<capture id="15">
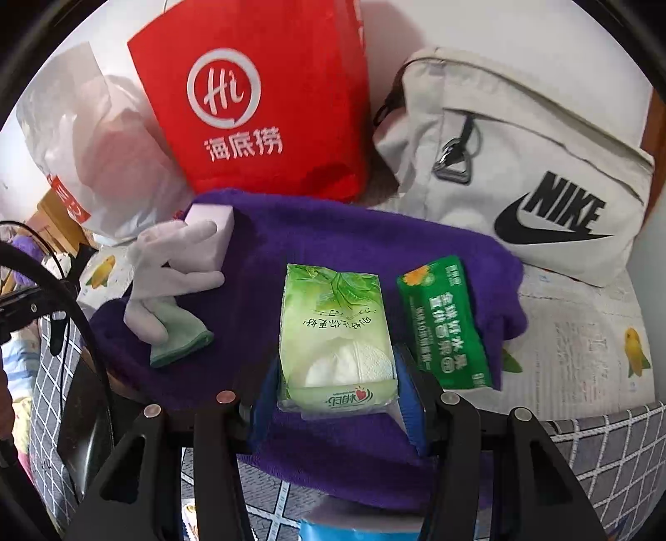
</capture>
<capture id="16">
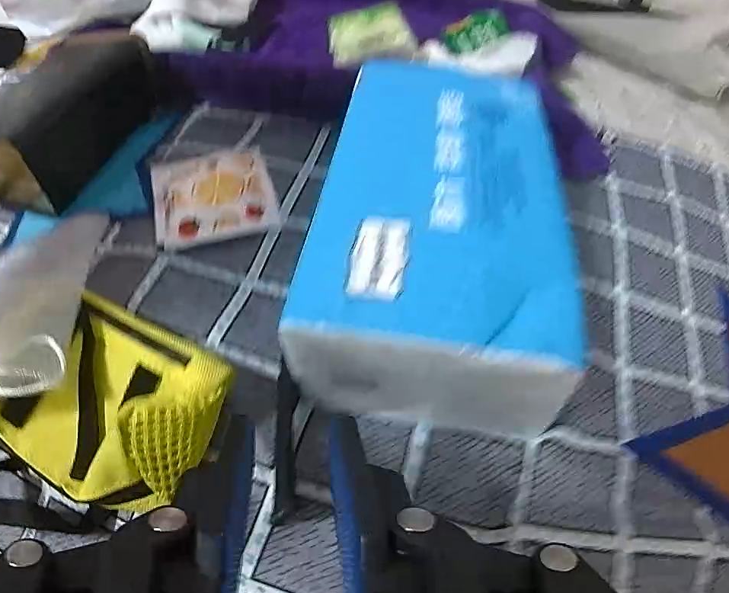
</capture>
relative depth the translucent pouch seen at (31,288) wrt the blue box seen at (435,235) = 33mm
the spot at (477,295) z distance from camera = 127mm
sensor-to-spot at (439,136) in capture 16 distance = 167mm
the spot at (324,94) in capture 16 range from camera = 252mm
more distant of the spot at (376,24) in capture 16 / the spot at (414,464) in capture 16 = the spot at (376,24) in capture 16
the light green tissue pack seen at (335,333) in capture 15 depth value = 111mm
